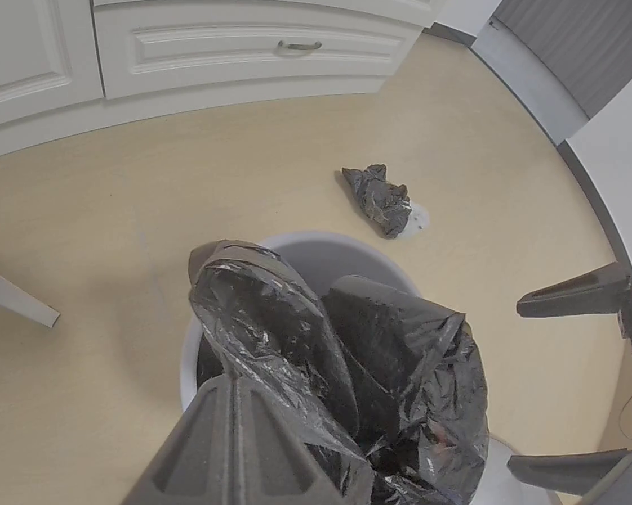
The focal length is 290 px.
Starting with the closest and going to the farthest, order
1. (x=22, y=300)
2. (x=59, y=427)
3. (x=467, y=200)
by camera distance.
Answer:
(x=22, y=300) → (x=59, y=427) → (x=467, y=200)

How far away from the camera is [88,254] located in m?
0.36

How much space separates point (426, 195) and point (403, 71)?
67.1 cm

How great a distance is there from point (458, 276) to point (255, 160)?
0.53 meters

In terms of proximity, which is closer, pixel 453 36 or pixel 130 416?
pixel 130 416

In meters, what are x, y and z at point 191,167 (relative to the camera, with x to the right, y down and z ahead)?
(-0.230, -0.162, 0.499)

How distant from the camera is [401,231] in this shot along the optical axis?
1.974 ft

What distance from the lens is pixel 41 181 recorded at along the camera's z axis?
353mm

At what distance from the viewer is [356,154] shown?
711 millimetres

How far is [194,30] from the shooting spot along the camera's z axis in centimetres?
37.4

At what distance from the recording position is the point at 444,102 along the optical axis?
1111 millimetres

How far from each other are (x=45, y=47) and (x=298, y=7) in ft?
1.46

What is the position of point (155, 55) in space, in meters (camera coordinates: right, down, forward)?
(-0.251, -0.337, 0.374)

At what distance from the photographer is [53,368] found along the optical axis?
0.28 metres

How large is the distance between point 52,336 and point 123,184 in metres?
0.28

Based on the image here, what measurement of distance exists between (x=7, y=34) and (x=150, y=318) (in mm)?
471

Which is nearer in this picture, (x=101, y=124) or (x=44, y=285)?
(x=44, y=285)

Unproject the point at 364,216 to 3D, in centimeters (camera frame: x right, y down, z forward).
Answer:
(10.4, -7.5, 63.1)

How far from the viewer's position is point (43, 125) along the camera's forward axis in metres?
0.34

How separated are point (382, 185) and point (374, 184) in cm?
1.7

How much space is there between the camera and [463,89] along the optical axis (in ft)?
4.33

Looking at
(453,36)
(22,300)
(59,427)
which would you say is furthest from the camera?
(453,36)

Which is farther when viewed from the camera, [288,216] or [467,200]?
[467,200]
